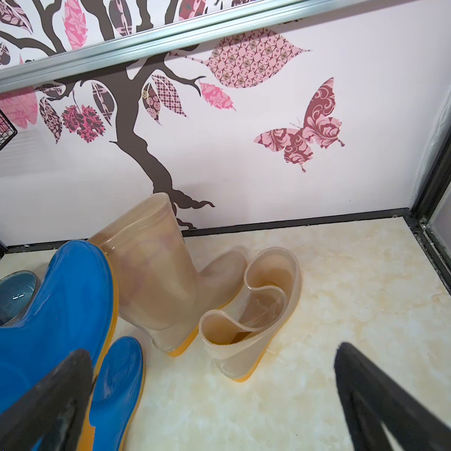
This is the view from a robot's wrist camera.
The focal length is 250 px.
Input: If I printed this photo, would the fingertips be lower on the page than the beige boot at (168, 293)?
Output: Yes.
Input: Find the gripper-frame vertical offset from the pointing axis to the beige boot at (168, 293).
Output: 0.192 meters down.
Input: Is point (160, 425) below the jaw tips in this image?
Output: Yes.
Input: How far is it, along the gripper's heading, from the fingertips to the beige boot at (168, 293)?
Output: 0.244 meters.
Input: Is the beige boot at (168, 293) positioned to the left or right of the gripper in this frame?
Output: Left.
